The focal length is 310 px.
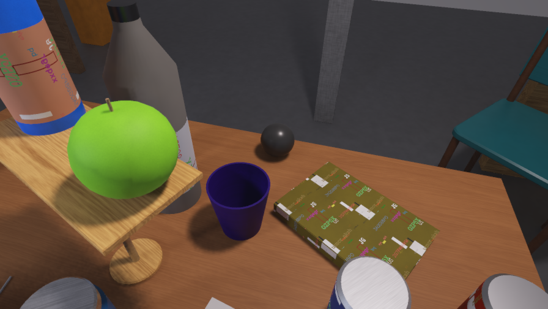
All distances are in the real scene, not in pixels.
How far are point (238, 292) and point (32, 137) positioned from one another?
0.302 meters

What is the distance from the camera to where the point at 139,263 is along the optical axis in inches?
17.04

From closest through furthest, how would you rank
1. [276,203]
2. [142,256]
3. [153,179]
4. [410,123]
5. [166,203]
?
[153,179]
[166,203]
[142,256]
[276,203]
[410,123]

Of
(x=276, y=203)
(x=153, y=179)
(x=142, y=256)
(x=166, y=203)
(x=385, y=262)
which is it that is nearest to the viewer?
(x=153, y=179)

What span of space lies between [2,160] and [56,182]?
7.0 centimetres

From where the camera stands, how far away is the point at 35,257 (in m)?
0.446

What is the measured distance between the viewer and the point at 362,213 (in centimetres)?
48.7

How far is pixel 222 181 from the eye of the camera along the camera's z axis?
1.542 feet

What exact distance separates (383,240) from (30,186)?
426 millimetres

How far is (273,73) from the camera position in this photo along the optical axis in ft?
7.897

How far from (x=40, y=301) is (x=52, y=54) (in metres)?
0.229

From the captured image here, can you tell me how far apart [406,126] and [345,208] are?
161.4 centimetres

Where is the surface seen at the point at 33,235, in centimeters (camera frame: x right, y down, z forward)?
(-36.9, 12.3, 47.3)

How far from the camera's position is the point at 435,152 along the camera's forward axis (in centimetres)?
173.7

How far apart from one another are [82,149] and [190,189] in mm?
289

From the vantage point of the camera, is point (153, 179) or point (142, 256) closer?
point (153, 179)

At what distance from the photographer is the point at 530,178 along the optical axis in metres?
0.974

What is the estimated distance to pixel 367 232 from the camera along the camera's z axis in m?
0.460

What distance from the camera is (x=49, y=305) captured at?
0.276 metres

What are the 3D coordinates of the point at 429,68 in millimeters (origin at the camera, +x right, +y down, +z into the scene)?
(1279, -706, 2536)

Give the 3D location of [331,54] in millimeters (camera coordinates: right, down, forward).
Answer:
(304, -532, 1643)

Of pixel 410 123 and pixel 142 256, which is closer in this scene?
pixel 142 256

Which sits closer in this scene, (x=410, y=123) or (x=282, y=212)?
(x=282, y=212)
